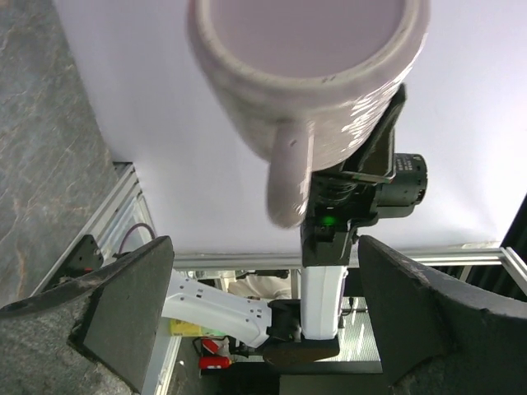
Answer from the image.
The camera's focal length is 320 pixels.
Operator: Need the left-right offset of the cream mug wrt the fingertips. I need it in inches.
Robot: right: 0.6in
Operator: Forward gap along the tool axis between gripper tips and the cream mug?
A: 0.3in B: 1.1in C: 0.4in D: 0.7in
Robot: B
